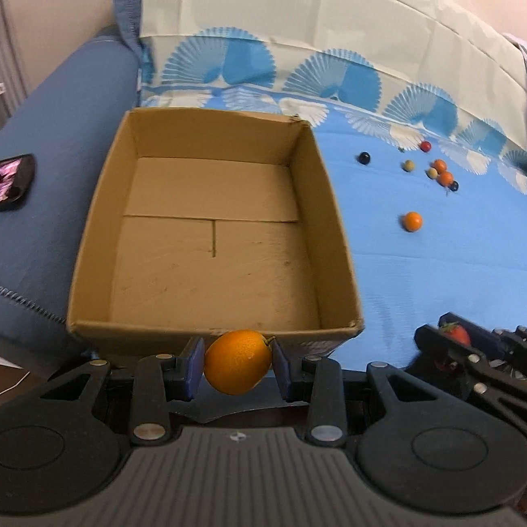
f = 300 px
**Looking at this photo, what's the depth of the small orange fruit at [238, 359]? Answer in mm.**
130 mm

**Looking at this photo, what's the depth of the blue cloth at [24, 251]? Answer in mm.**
252 mm

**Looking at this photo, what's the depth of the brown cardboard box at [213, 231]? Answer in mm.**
428 mm

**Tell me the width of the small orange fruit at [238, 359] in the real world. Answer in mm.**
33 mm

